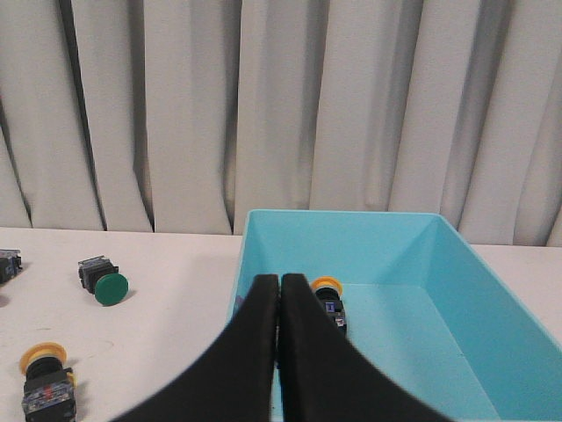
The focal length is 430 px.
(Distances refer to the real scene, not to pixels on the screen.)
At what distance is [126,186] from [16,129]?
178mm

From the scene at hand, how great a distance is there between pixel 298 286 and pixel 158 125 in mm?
558

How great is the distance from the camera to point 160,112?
0.610 metres

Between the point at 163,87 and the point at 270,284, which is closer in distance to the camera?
the point at 270,284

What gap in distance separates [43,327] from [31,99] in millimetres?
324

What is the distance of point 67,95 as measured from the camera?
24.15 inches

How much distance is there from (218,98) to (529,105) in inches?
16.53

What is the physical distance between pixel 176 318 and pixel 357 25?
1.387ft

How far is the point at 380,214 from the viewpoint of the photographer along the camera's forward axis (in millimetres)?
531

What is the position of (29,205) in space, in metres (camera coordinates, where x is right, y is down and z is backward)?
(-0.402, 0.007, -0.705)

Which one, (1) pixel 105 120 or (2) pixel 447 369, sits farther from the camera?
(1) pixel 105 120

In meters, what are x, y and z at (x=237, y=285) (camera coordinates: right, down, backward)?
(-0.035, 0.073, -0.373)

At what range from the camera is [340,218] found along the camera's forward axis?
1.751 ft

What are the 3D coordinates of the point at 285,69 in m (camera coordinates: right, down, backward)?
(0.010, -0.179, -0.591)

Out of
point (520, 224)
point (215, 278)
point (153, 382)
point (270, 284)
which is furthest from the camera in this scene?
point (520, 224)

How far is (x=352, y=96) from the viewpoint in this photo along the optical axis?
1.934 feet

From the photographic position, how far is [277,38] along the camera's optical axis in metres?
0.570

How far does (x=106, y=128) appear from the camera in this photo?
0.619 meters

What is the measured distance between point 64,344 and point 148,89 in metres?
0.338

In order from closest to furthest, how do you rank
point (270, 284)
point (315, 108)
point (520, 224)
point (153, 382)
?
point (270, 284) < point (153, 382) < point (315, 108) < point (520, 224)

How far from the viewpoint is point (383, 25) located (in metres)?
0.556

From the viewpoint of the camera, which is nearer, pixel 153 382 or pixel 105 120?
pixel 153 382

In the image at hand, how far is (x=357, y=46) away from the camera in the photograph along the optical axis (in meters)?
0.562
